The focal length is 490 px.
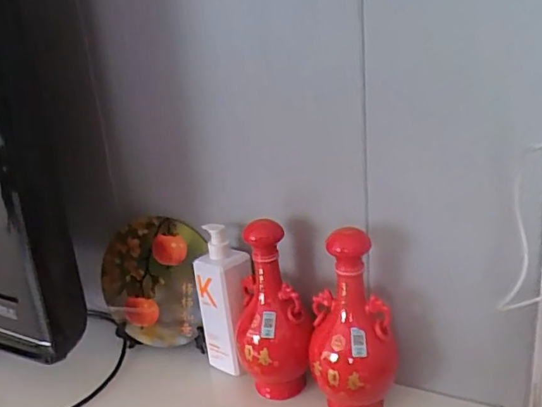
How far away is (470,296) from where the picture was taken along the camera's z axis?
1.854ft

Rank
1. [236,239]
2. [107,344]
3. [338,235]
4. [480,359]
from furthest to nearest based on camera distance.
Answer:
[107,344] > [236,239] > [480,359] > [338,235]

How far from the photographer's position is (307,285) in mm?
672

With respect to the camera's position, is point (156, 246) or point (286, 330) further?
point (156, 246)

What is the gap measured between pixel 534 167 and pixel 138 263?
0.555m

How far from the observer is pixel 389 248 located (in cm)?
56.4

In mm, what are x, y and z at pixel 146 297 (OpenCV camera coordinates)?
(-188, 142, 747)

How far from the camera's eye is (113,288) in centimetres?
76.6

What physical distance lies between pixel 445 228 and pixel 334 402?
23.9cm

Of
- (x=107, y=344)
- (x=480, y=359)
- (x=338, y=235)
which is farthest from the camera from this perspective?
(x=107, y=344)

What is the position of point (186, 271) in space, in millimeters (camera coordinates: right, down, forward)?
(-123, 98, 715)

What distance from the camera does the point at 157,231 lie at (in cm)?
74.0

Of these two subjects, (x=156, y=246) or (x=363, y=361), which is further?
(x=156, y=246)

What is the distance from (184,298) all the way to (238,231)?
0.446ft

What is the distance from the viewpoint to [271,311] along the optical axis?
591mm

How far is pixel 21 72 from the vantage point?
0.816 metres

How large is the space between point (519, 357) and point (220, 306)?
364mm

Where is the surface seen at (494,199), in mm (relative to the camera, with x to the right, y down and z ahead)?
(230, -4, 509)

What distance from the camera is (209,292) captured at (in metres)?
0.655

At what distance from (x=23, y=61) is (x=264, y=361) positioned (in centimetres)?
60.7

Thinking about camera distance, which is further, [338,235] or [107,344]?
[107,344]

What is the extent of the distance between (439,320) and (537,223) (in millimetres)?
171

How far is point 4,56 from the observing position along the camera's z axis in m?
0.817
